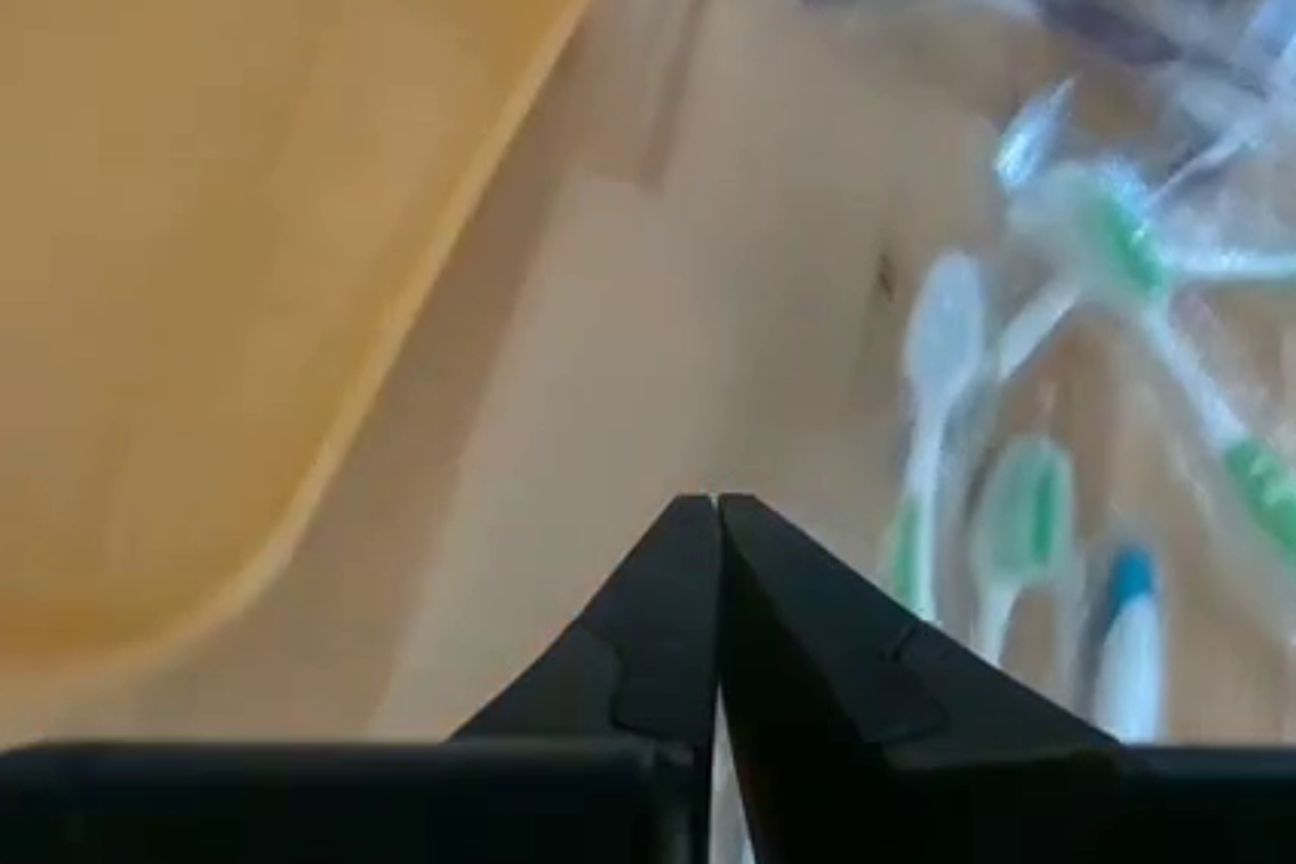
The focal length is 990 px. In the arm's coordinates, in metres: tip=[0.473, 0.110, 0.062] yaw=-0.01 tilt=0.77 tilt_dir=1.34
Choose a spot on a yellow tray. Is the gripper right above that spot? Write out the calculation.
Yellow tray: pixel (56, 220)
Going straight down, the gripper lands at: (612, 613)
Error right in the image ≈ -0.103 m
Error up in the image ≈ 0.064 m
Image right, in the arm's axes = (cos(yaw), sin(yaw)) = (cos(-0.01), sin(-0.01)) = (1.000, -0.010)
Image up, in the arm's axes = (-sin(yaw), cos(yaw)) = (0.010, 1.000)
Move = error right × image right + error up × image up = -0.103 × (1.000, -0.010) + 0.064 × (0.010, 1.000) = (-0.102, 0.065) m
New position = tip + move = (0.473, 0.110) + (-0.102, 0.065) = (0.371, 0.175) m
Distance to move = √((-0.102)² + 0.065²) = 0.121 m
Lined up (within 0.02 m)? 0.121 ≥ 0.02, so no
